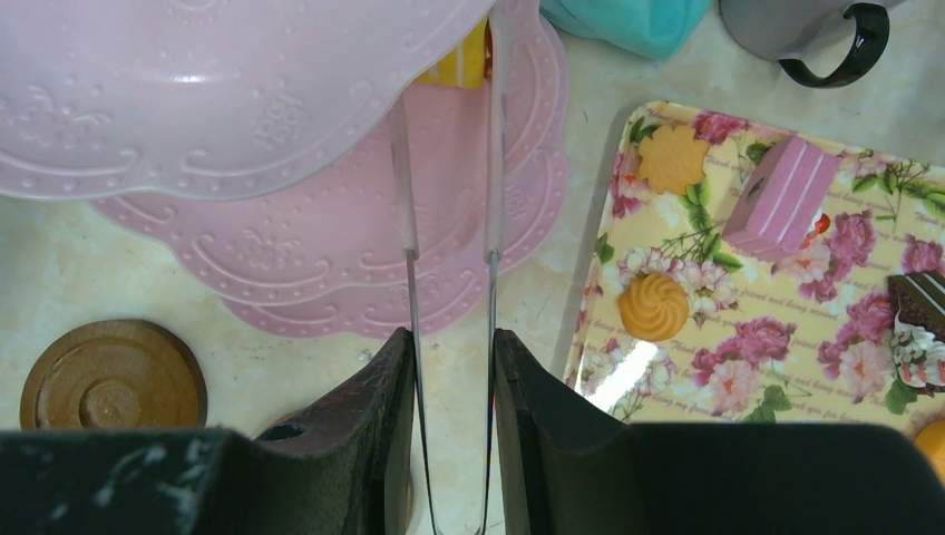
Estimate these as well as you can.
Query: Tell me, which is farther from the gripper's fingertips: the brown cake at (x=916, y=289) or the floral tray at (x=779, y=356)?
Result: the brown cake
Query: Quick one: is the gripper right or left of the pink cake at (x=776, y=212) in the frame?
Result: left
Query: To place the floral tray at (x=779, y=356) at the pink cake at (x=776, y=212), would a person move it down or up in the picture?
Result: up
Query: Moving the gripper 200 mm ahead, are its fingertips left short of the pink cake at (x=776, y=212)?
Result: no
